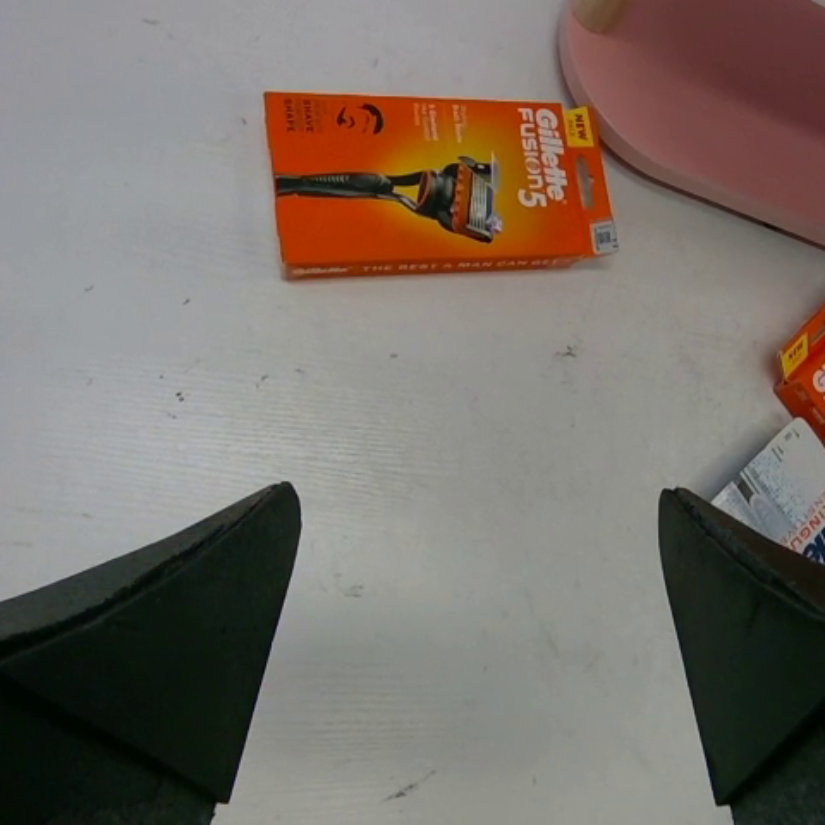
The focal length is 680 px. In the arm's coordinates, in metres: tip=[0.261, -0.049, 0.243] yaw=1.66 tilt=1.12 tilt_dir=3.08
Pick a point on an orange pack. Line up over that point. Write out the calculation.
Orange pack: at (391, 184)
Going straight down, the gripper lands at: (370, 535)
Error right in the picture ≈ -0.003 m
Error up in the picture ≈ 0.191 m
Picture right, in the arm's axes = (cos(yaw), sin(yaw)) = (cos(1.66), sin(1.66)) = (-0.089, 0.996)
Picture up, in the arm's axes = (-sin(yaw), cos(yaw)) = (-0.996, -0.089)
Move = error right * picture right + error up * picture up = -0.003 * (-0.089, 0.996) + 0.191 * (-0.996, -0.089) = (-0.190, -0.020) m
Goal = tip + move = (0.261, -0.049) + (-0.190, -0.020) = (0.071, -0.069) m
Length of the move = sqrt((-0.190)^2 + (-0.020)^2) = 0.191 m
Lined up before the move (within 0.02 m)? 0.191 >= 0.02, so no
